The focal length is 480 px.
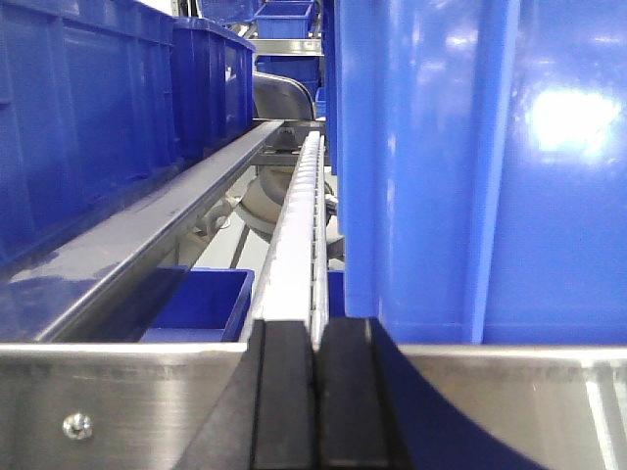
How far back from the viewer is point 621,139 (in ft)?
0.517

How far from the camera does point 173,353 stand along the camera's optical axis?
168 millimetres

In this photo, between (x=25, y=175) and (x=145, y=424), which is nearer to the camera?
(x=145, y=424)

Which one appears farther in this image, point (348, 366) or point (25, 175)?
point (25, 175)

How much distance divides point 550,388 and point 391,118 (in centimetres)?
11.6

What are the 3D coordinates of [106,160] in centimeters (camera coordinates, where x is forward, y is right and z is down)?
(38.3, -16.3, -4.7)

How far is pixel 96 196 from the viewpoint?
356mm

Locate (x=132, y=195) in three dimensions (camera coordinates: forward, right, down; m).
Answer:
(0.405, -0.150, -0.020)

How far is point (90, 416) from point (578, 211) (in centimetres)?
18.6

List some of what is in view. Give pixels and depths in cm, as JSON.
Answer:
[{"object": "blue bin wall", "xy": [441, 166], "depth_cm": 17.0}]

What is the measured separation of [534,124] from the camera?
0.165 meters

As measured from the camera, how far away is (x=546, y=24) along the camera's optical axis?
6.03 inches

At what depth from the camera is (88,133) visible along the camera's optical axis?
0.355 meters

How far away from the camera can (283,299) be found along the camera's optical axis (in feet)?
0.840

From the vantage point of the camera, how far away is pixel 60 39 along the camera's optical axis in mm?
307

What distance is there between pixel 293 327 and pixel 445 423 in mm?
37

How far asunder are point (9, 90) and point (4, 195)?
0.207 ft

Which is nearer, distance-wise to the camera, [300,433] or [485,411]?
[300,433]
